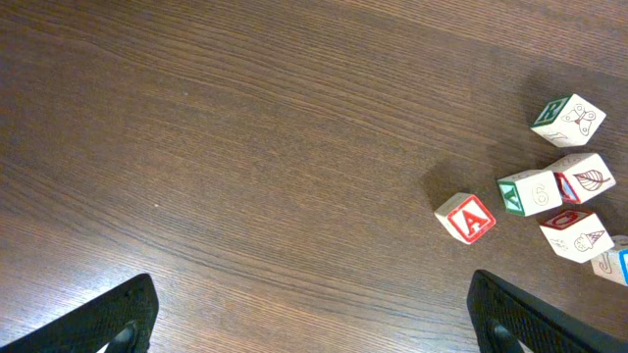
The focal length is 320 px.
the block at pixel [570, 119] measured width:
0.042 meters
